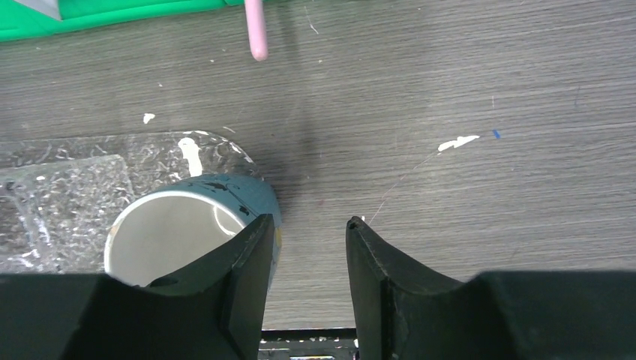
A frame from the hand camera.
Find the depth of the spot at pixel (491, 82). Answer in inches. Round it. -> 9 in
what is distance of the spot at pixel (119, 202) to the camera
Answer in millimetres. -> 267 mm
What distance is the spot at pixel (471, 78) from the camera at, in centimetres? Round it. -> 23 cm
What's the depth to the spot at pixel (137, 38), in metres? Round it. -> 0.24 m
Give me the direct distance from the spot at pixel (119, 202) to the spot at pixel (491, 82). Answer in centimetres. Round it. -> 30 cm
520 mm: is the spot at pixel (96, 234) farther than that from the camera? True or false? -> false
